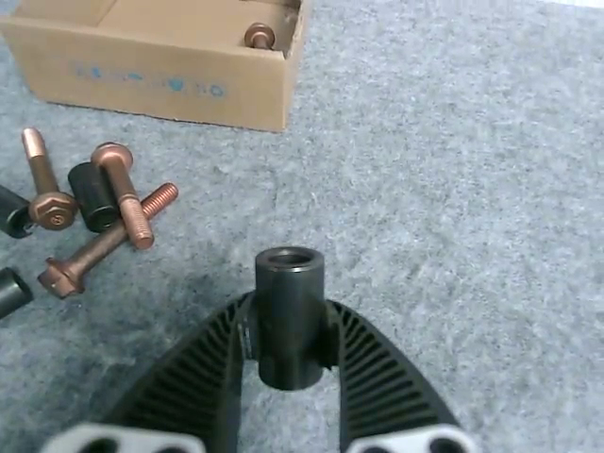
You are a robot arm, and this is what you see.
[request] From the camera's viewpoint, is point <86, 316> closer in than point <118, 142>? Answer yes or no.
[reply] Yes
[request] Point to a black sleeve.
[reply] <290, 312>
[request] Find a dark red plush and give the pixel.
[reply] The camera can't see the dark red plush from here.
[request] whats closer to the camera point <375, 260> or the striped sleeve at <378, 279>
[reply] I don't see any striped sleeve in this image.
